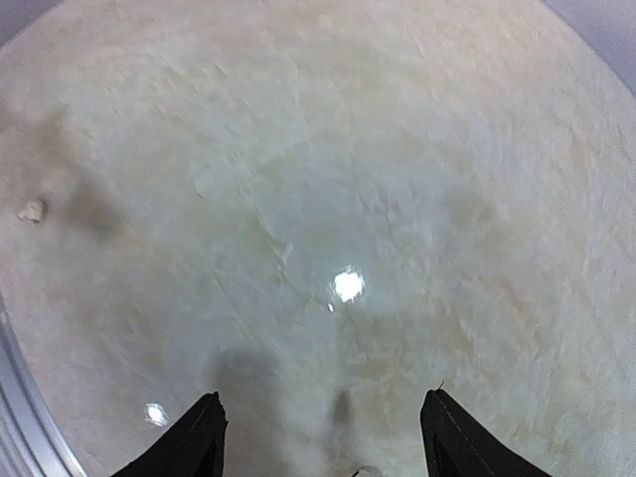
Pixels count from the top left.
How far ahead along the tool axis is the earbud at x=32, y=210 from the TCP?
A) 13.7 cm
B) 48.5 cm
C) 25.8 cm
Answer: A
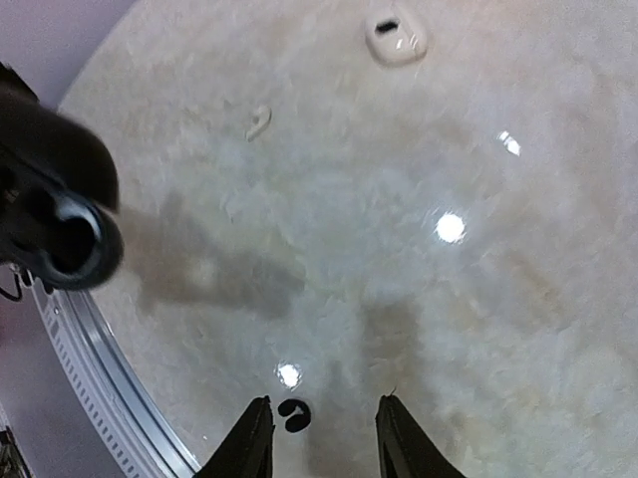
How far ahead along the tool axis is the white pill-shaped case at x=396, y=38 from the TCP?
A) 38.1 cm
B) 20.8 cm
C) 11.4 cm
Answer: B
